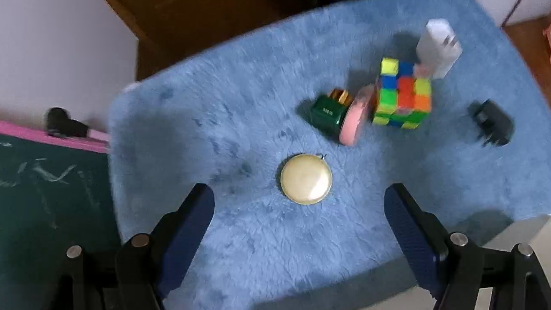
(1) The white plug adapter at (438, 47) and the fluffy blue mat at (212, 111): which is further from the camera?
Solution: I'd go with the fluffy blue mat.
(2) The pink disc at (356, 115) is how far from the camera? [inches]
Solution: It's roughly 9.4 inches from the lens.
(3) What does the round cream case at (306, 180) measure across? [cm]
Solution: 5.6 centimetres, roughly.
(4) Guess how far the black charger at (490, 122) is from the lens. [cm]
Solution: The depth is 24.4 centimetres.
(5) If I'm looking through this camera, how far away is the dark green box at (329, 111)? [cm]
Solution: Its depth is about 25.2 centimetres.
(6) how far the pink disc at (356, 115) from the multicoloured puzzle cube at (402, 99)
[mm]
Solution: approx 48 millimetres
